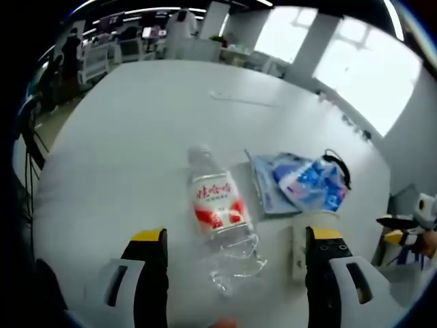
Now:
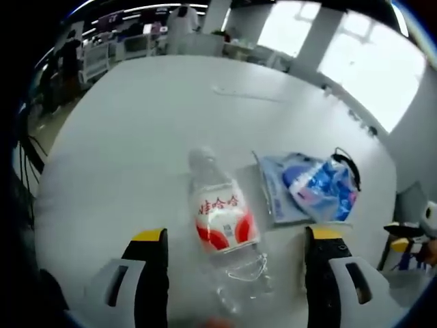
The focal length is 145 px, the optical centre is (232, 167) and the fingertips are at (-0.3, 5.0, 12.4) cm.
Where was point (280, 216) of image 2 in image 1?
[270, 208]
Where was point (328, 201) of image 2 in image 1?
[315, 195]
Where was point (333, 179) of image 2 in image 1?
[321, 176]
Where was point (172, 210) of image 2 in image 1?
[170, 205]
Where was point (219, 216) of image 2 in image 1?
[215, 200]
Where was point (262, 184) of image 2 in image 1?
[253, 178]
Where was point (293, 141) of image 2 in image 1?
[288, 145]
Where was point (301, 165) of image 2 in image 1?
[291, 163]
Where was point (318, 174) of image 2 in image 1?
[307, 172]
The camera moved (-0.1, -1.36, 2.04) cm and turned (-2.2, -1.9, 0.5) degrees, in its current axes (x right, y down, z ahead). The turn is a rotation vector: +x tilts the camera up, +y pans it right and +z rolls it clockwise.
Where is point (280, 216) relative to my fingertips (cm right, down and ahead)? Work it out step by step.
In image 1: (270, 208)
Lens distortion: too large to triangulate
Estimated depth ≈ 16.6 cm
Right of the camera ≈ 5.9 cm
Down from the camera ≈ 6.1 cm
Offset = (right, down, depth) - fingertips = (5.9, 6.1, 16.6) - (-0.3, 5.0, 12.4) = (6.2, 1.1, 4.2) cm
Between the fingers? no
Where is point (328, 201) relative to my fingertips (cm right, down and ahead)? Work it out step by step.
In image 1: (315, 195)
Lens distortion: too large to triangulate
Estimated depth ≈ 14.9 cm
Right of the camera ≈ 11.9 cm
Down from the camera ≈ 4.2 cm
Offset = (right, down, depth) - fingertips = (11.9, 4.2, 14.9) - (-0.3, 5.0, 12.4) = (12.2, -0.8, 2.5) cm
Between the fingers? no
